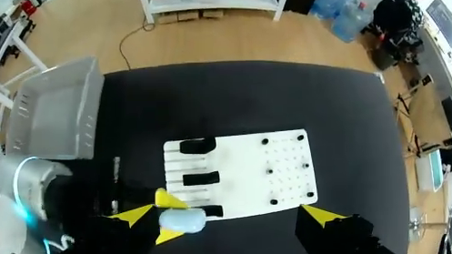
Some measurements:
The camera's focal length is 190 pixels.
Q: Is the white board small enough across to fit a 7.9 inches opening?
A: Yes.
Q: How far off is the white board from whoever took this picture? Roughly is fine. Reply in plain English.
A: Seen from the camera, the white board lies at a depth of 14 inches.
